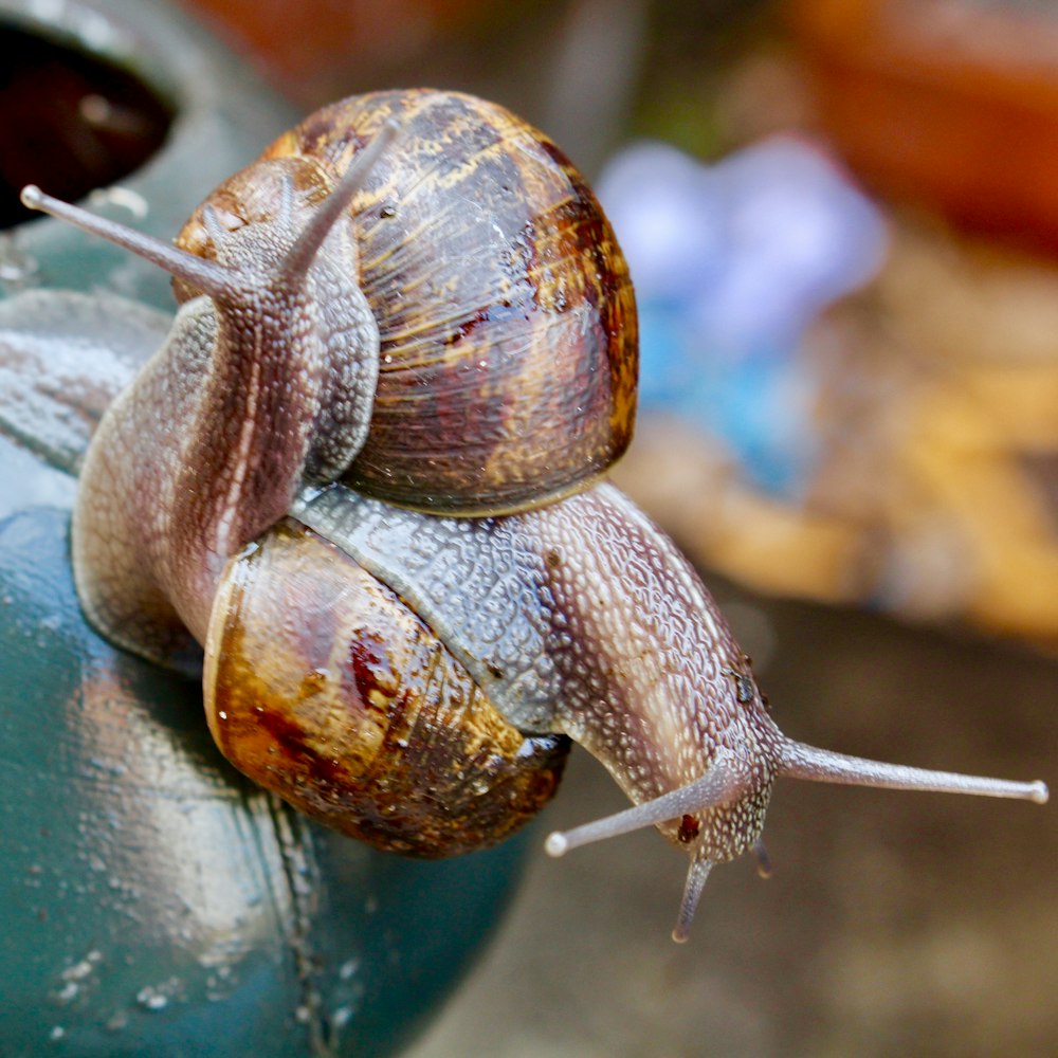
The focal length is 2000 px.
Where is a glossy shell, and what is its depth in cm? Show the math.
Location: (476, 303)
Edges: (390, 93), (552, 496)
Span in the image = sqrt((552 - 390)**2 + (496 - 93)**2) = 434 px
Real span ~ 2.9 cm
Distance from the camera = focal length * real span / span in the image = 2000 * 2.9 / 434 = 13.4 cm
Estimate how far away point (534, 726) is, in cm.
13.9
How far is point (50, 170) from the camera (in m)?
0.194
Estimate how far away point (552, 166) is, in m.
0.136
